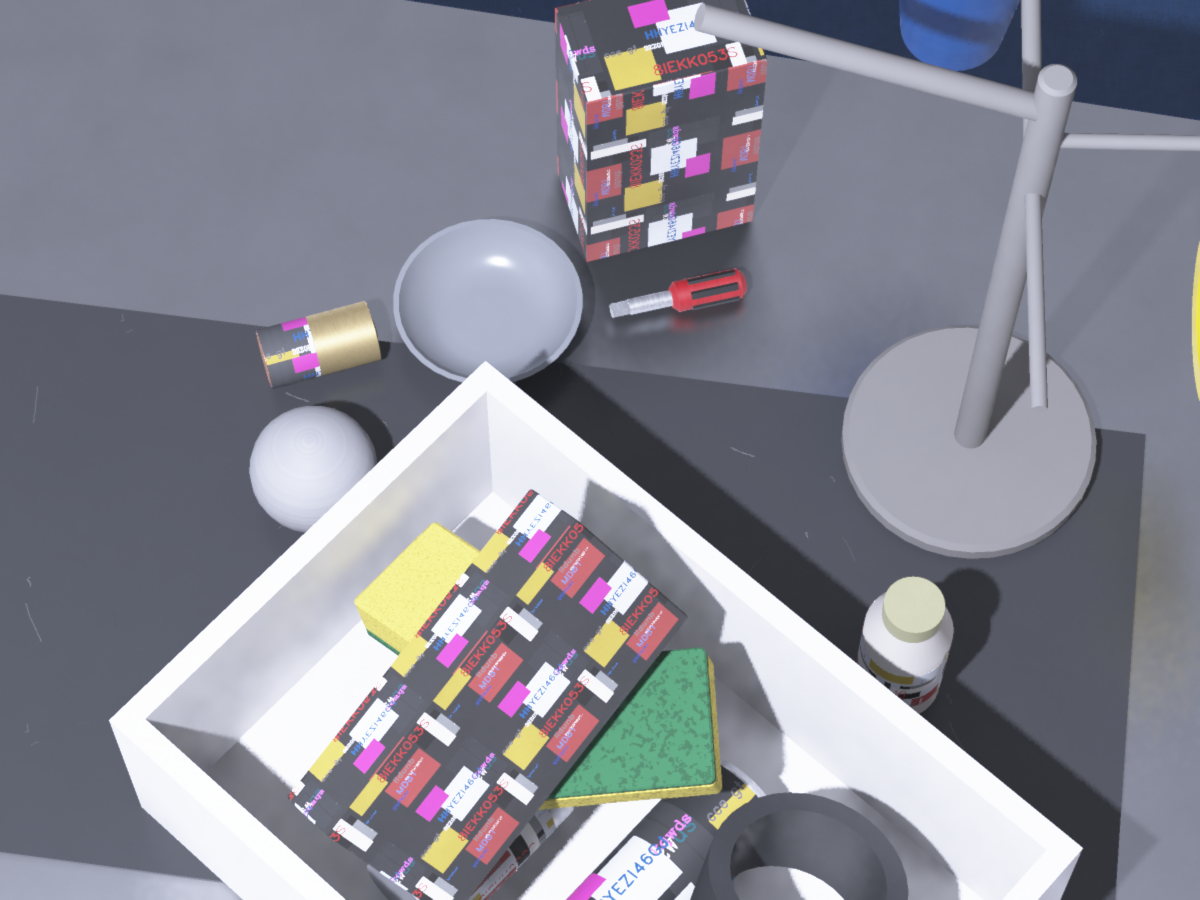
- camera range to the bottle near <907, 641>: 1.53 metres.
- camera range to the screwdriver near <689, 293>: 1.70 metres.
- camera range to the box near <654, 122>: 1.62 metres.
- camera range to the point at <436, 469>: 1.57 metres.
